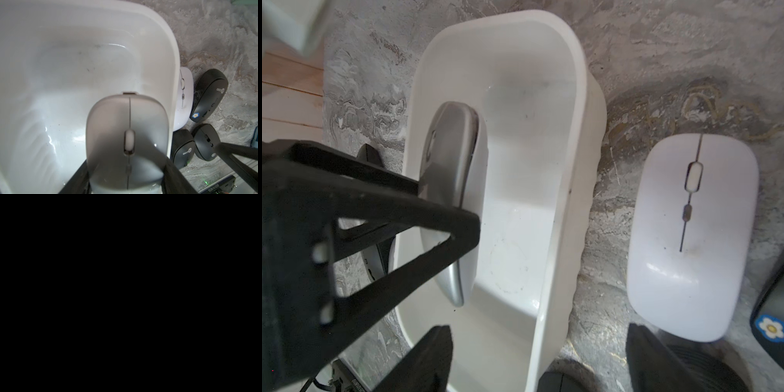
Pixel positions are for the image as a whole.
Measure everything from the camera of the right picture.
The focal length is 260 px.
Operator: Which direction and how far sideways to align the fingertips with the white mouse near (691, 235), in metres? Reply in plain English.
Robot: The off-center distance of the white mouse near (691, 235) from the gripper centerline is 0.08 metres to the right.
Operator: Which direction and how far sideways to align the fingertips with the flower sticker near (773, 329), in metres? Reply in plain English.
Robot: The off-center distance of the flower sticker near (773, 329) from the gripper centerline is 0.11 metres to the right.
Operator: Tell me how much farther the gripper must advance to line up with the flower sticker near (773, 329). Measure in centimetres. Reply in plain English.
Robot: Ignoring sideways offset, the flower sticker near (773, 329) is ahead of the fingertips along the gripper's pointing direction by 2 centimetres.
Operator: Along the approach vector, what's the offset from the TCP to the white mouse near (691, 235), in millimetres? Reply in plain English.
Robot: Moving straight along its axis, the tool tip reaches the level of the white mouse near (691, 235) after 52 millimetres.
